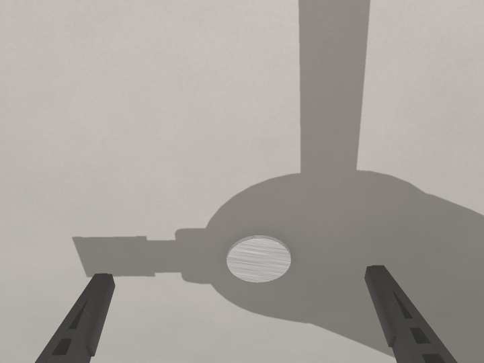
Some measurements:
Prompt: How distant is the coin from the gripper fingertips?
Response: 11 millimeters

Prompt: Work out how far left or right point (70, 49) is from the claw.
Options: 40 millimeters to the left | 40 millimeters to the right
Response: 40 millimeters to the left

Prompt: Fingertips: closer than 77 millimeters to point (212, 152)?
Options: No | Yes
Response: Yes

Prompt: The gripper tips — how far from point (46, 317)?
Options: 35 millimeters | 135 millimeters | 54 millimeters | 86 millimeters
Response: 86 millimeters

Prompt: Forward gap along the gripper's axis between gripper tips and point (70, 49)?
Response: 8 millimeters

